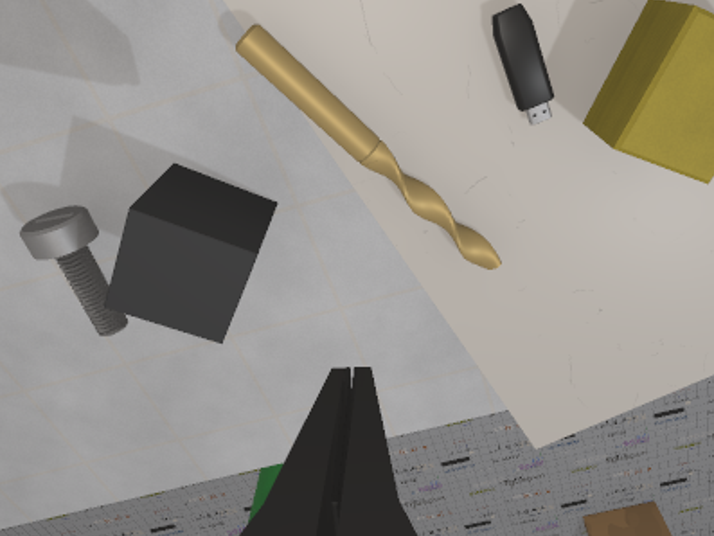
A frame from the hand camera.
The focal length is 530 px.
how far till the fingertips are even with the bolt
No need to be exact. Around 8 cm forward.
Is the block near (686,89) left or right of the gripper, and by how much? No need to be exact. 10 cm right, roughly.
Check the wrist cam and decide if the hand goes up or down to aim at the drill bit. Move up in the image.
